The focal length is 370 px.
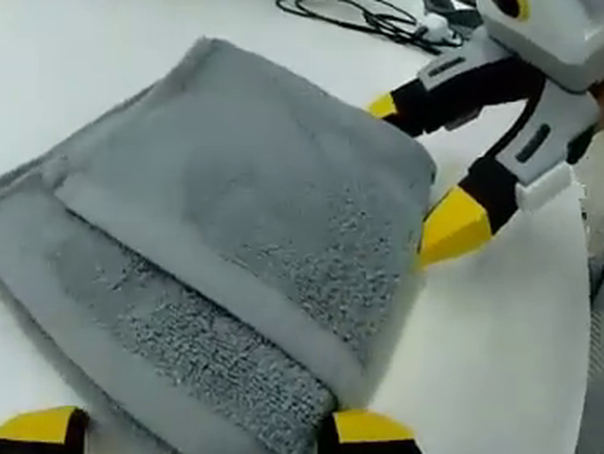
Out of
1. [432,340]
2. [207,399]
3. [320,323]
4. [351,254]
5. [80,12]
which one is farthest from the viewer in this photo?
[80,12]

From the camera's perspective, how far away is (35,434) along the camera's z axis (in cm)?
6.4

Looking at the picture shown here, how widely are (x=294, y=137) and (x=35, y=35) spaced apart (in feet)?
1.39

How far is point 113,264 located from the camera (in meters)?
0.11

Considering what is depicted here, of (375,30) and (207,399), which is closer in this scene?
(207,399)

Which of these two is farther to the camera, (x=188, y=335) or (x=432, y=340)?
(x=432, y=340)

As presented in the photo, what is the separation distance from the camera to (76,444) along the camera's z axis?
7.1 cm

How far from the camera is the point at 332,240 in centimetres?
13.7

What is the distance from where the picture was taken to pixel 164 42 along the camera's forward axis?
1.073ft

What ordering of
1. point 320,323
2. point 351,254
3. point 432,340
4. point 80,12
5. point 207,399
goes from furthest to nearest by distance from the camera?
1. point 80,12
2. point 432,340
3. point 351,254
4. point 320,323
5. point 207,399

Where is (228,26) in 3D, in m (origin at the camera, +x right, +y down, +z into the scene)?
(-0.075, -0.240, 0.385)

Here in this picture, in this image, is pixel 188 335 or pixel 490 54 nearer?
pixel 188 335

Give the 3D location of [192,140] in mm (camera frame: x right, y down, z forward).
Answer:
(-48, -39, 156)

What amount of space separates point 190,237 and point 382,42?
44.0cm

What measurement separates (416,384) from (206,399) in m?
0.09

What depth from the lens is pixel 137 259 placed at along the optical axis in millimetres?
112

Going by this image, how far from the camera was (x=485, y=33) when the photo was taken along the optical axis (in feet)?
0.60

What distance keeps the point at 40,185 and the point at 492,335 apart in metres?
0.22

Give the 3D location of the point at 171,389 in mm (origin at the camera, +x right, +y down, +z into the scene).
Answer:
(-34, 44, 87)

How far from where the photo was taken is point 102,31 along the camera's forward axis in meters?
0.34

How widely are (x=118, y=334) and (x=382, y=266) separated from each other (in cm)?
9.7

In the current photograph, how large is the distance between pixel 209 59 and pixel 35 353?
0.584 ft

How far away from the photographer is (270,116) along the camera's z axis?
0.17 m
